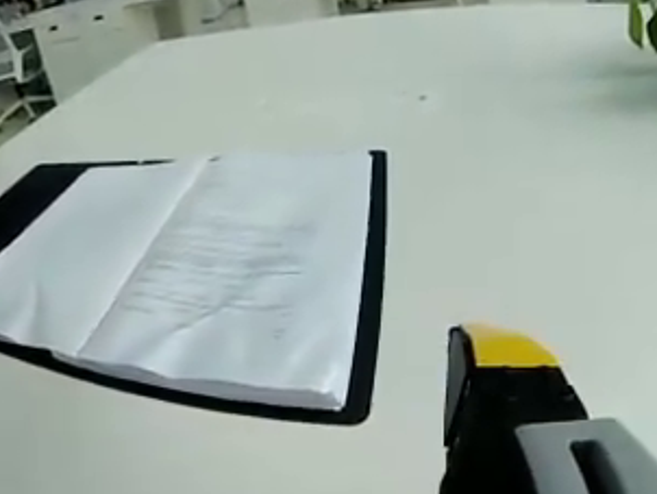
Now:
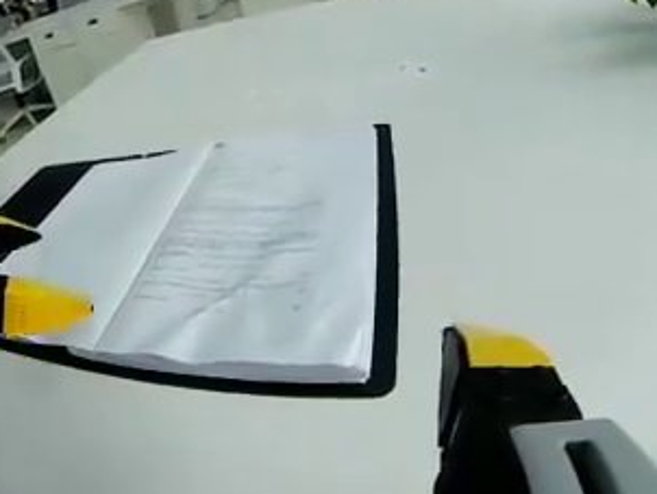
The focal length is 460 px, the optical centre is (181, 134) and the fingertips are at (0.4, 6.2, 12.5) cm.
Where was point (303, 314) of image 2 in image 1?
[285, 338]
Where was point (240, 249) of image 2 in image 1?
[227, 267]
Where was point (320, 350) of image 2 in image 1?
[298, 375]
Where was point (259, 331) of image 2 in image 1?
[241, 352]
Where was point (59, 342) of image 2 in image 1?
[44, 346]
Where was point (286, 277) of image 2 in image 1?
[270, 300]
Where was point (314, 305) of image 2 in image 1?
[296, 330]
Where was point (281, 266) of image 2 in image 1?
[267, 288]
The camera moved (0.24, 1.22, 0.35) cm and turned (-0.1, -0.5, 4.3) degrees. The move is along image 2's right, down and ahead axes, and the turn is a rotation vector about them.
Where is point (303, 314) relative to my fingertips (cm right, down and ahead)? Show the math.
Match in image 1: (285, 338)
Lens distortion: too large to triangulate
Estimated depth ~ 26.5 cm
Right of the camera ~ 7.6 cm
Down from the camera ~ 11.3 cm
Offset = (right, down, depth) - fingertips = (7.6, 11.3, 26.5) - (0.4, 6.2, 12.5) = (7.2, 5.1, 14.0) cm
Between the fingers? no
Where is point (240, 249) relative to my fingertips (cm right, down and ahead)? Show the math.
Match in image 1: (227, 267)
Lens distortion: too large to triangulate
Estimated depth ~ 34.9 cm
Right of the camera ~ 4.6 cm
Down from the camera ~ 8.9 cm
Offset = (right, down, depth) - fingertips = (4.6, 8.9, 34.9) - (0.4, 6.2, 12.5) = (4.2, 2.7, 22.4) cm
Between the fingers? no
